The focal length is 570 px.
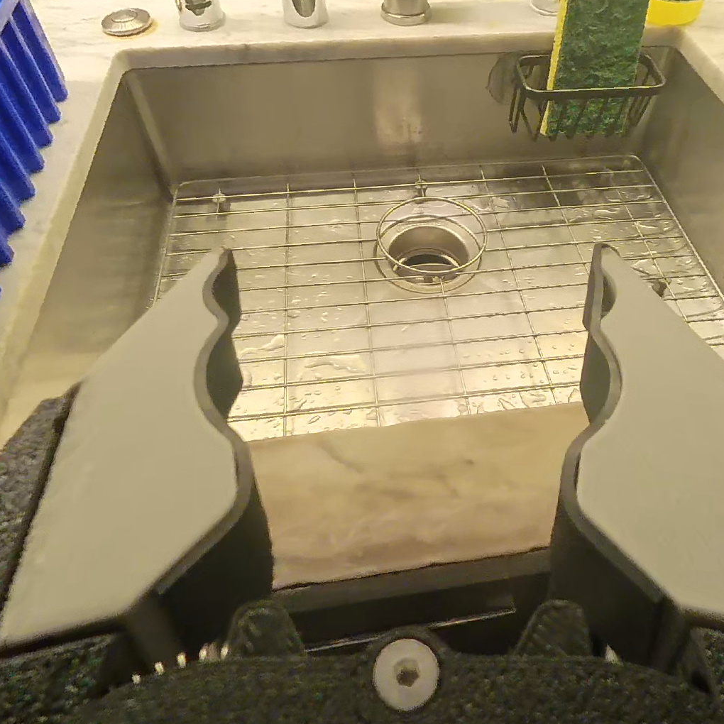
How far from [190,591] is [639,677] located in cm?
4.7

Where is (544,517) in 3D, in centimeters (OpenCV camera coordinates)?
(9.0, 7.3, 27.4)

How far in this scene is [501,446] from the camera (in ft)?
0.968

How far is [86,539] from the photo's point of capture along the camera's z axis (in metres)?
0.074

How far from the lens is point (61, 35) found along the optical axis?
0.558 meters

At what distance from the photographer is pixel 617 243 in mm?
603

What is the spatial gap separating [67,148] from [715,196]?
590mm

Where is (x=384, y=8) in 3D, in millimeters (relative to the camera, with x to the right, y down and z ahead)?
(25, -366, 556)

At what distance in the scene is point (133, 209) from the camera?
567mm

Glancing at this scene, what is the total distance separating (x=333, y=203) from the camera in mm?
661

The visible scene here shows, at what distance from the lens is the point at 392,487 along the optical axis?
0.287 metres

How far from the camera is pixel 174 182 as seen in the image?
66.7cm

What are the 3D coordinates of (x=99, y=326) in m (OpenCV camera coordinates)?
(-0.201, -0.032, 0.474)

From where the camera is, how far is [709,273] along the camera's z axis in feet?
1.831
